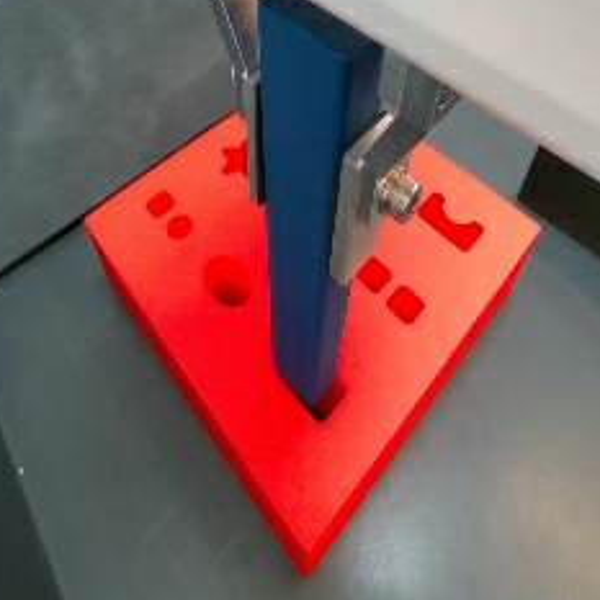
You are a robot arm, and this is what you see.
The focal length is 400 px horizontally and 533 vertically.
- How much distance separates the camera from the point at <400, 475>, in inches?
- about 9.8 inches
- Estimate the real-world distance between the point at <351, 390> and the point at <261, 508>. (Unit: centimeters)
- about 7.3 centimeters
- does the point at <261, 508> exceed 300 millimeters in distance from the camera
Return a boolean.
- false
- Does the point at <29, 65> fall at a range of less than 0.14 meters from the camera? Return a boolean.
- false
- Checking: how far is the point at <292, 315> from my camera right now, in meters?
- about 0.179 meters
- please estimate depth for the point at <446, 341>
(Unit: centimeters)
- about 23.6 centimeters
